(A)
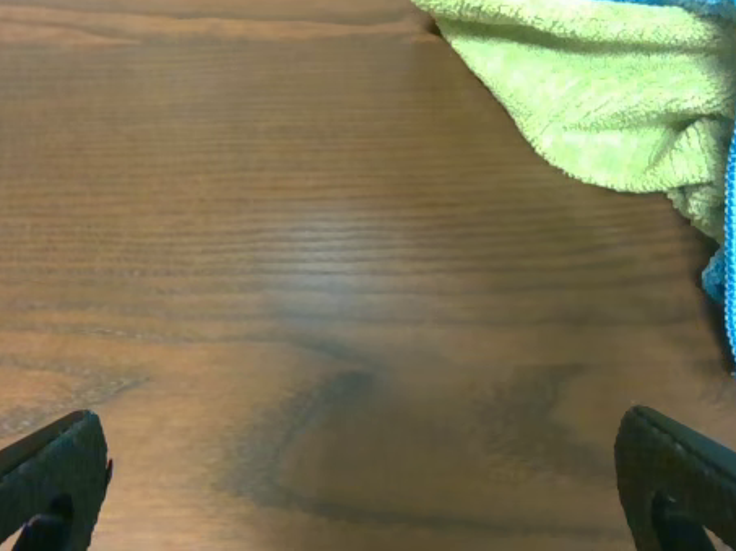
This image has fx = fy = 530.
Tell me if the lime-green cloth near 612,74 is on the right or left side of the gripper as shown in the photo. Right.
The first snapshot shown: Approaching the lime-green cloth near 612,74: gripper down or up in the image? Up.
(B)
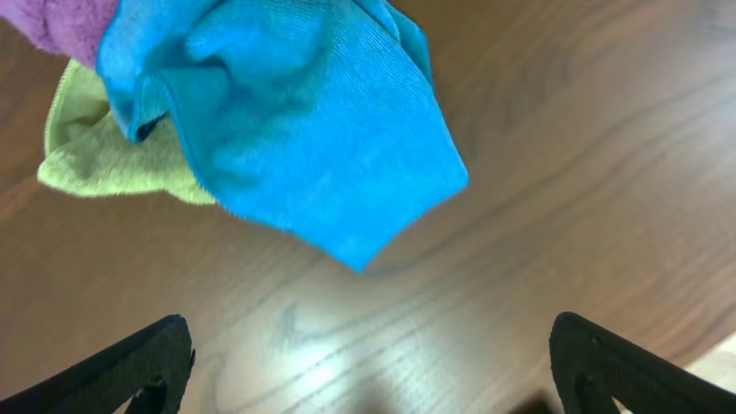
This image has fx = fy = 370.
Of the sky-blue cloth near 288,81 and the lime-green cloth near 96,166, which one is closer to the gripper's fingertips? The sky-blue cloth.
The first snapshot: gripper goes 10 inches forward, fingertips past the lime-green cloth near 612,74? Yes.
